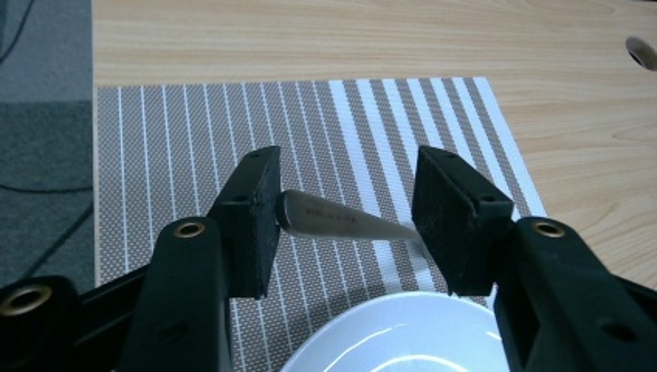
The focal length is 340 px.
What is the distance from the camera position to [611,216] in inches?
11.28

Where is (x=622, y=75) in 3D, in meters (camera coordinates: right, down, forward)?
(0.324, -0.123, 0.369)

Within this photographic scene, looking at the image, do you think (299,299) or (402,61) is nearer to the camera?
(299,299)

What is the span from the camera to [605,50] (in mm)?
379

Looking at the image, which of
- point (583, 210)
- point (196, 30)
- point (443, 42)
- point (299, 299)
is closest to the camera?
point (299, 299)

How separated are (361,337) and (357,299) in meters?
0.023

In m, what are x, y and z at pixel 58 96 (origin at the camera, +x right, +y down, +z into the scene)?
(-0.719, -0.238, 0.886)

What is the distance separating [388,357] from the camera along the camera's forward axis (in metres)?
0.195

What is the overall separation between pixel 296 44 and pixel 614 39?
1.267 ft

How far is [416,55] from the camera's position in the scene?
11.71 inches

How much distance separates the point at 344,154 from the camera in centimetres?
24.2

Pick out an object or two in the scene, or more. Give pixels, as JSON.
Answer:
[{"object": "fork handle", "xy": [341, 223]}]

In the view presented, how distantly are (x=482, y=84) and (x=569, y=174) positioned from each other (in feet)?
0.358

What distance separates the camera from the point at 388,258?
0.725 ft

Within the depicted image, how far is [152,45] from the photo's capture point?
23.5 cm

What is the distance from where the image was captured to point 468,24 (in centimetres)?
33.3

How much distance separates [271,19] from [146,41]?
96 mm
